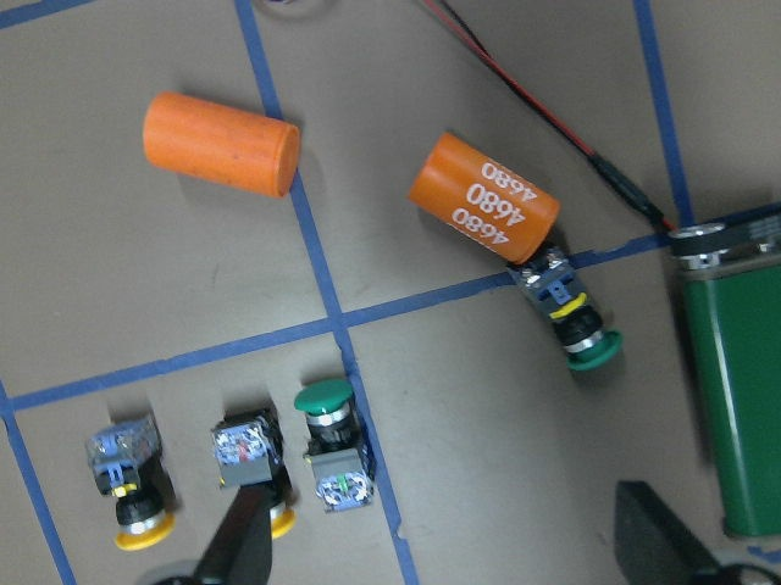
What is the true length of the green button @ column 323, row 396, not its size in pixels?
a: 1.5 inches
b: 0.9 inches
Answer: a
